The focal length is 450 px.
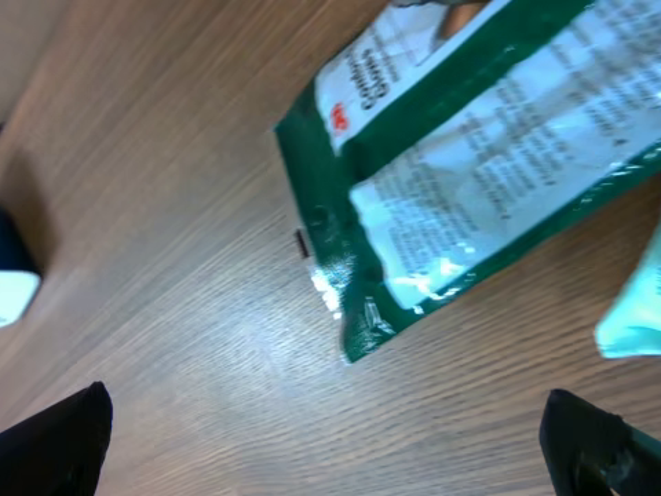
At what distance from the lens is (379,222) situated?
16.8 cm

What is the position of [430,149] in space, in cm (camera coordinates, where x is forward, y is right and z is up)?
(15.5, 3.5, 3.4)

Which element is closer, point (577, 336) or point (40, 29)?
point (577, 336)

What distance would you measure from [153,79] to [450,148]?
0.230 metres

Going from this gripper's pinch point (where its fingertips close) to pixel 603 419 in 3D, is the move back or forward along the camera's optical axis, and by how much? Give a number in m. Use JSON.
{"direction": "back", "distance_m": 0.018}

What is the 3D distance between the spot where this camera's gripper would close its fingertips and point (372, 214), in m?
0.091

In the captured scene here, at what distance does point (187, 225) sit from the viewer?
291mm

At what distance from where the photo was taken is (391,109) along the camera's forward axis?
0.168 metres

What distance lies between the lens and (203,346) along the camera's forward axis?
0.294 m

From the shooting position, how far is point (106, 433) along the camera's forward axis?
9.5cm

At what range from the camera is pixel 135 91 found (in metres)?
0.308

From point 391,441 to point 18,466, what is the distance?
0.622 ft

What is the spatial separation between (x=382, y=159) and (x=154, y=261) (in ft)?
0.678

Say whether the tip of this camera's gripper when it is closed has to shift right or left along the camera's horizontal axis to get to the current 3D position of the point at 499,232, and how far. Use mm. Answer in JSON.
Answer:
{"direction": "right", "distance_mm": 52}

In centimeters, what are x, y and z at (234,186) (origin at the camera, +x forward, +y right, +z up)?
(26.7, -5.7, 3.7)

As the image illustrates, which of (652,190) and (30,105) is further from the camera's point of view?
(30,105)

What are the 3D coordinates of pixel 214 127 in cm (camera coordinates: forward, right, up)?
(27.2, -7.1, 7.4)

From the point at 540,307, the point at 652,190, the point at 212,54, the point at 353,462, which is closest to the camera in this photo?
the point at 652,190

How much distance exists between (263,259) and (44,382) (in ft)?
0.979

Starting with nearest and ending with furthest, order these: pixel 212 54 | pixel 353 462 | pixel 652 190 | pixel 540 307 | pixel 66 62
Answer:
pixel 652 190 → pixel 540 307 → pixel 353 462 → pixel 212 54 → pixel 66 62

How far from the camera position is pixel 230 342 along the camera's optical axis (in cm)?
28.0

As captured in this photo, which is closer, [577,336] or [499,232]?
[499,232]

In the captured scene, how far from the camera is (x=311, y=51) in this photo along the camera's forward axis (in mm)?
232

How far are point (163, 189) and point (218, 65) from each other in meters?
0.091

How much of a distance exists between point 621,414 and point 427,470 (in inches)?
3.58

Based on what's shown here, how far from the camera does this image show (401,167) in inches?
6.38

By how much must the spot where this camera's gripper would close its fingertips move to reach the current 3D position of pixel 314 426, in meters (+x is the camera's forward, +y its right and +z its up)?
(0.157, -0.008, -0.066)
